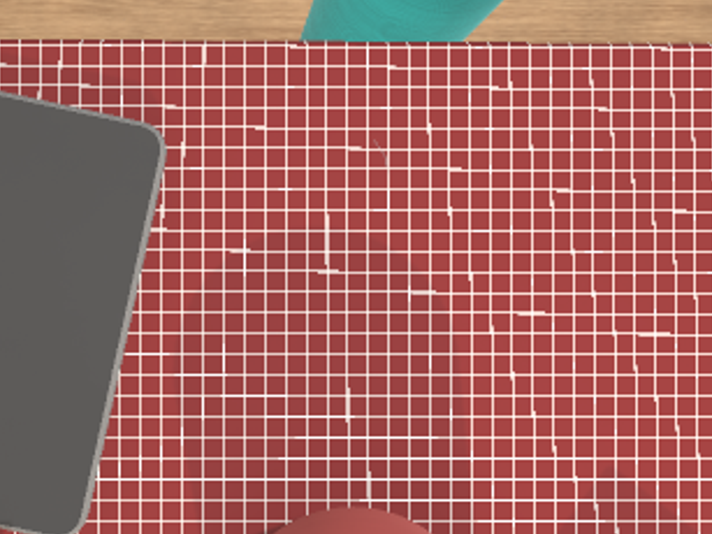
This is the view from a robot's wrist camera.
camera depth of the phone at pixel (26, 316)	28.5 centimeters
straight-line distance pixel (321, 135) to the phone at pixel (26, 316)	13.3 centimeters
distance between pixel (434, 237) and pixel (267, 509)	12.4 centimeters
measured depth of pixel (267, 509)	30.7 centimeters
pixel (321, 135) distance from lens	31.5 centimeters
depth at pixel (434, 237)	32.2 centimeters
range pixel (270, 509) to pixel (360, 395)	5.6 centimeters
